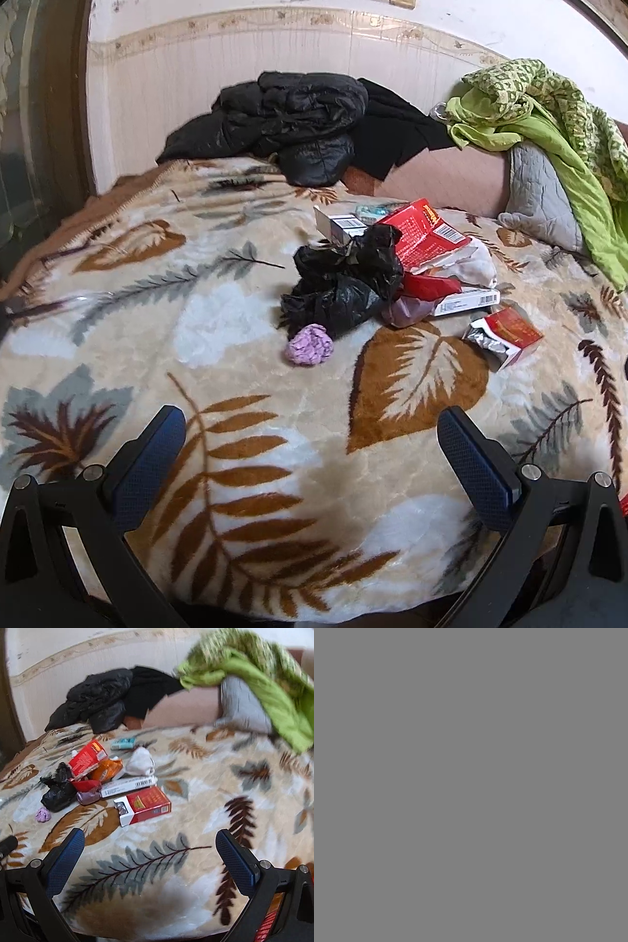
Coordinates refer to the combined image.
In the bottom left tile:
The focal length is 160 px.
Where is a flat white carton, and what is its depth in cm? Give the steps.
Location: (127, 786)
Endpoints: (99, 791), (156, 777)
Size in pixels = √((156 - 99)² + (791 - 777)²) = 59 px
Real size ≈ 11.5 cm
Depth = focal length × real size / size in pixels = 160 × 11.5 / 59 = 31.2 cm
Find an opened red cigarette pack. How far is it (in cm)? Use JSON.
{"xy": [145, 808], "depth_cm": 24.9}
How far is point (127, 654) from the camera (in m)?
0.723
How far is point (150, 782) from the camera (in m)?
0.311
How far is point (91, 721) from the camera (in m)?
0.643
